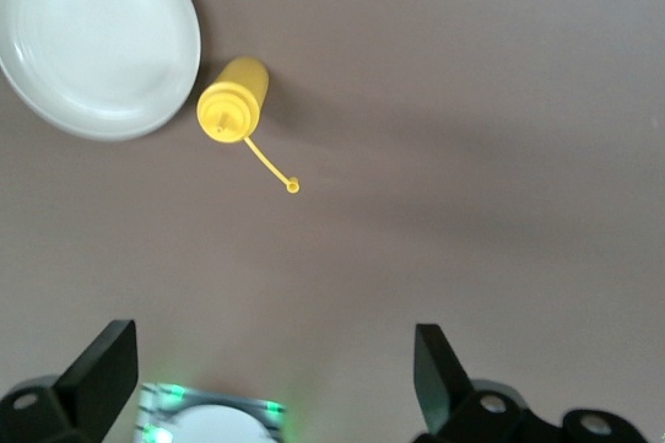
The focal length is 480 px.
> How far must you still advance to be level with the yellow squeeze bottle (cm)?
18.1 centimeters
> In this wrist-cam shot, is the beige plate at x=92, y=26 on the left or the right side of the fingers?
left
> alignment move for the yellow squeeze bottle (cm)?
4.2 centimeters left, 8.4 centimeters up
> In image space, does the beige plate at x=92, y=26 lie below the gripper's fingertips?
no
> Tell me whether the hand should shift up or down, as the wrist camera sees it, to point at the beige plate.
up
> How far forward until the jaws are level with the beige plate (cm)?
31.3 centimeters
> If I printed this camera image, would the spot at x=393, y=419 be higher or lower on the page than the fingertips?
lower
